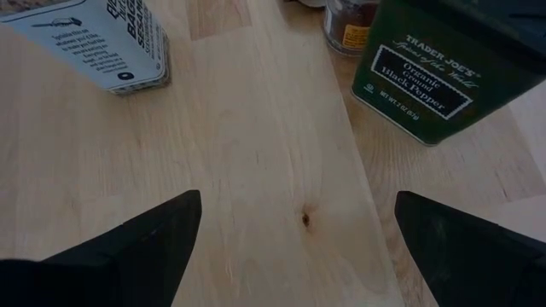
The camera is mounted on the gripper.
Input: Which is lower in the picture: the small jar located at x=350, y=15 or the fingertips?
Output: The fingertips.
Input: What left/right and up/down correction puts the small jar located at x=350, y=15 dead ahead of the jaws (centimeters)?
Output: 2.8 cm to the right and 7.5 cm up.
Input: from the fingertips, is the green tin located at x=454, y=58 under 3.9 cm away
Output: No.
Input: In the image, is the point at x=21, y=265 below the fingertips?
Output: Yes.
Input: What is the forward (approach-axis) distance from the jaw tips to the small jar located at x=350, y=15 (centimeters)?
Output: Approx. 6.0 cm.
